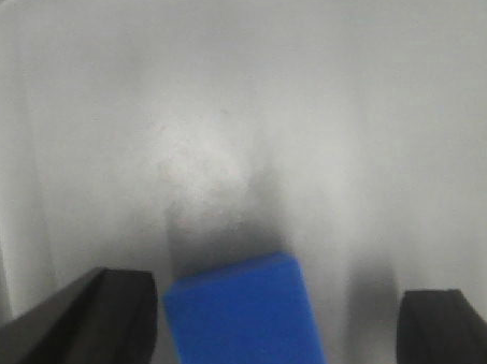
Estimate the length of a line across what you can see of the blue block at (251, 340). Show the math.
Physical size ~ 3.4 cm
Edges: (179, 360), (314, 324)
Size in pixels = sqrt((314 - 179)**2 + (360 - 324)**2) = 140 px
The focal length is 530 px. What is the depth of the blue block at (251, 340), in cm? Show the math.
Distance = focal length * physical size / size in pixels = 530 * 3.4 / 140 = 12.9 cm
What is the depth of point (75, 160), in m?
0.160
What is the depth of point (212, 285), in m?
0.132
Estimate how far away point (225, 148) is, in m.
0.159
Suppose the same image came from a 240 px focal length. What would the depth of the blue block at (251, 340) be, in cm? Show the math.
Distance = focal length * physical size / size in pixels = 240 * 3.4 / 140 = 5.8 cm
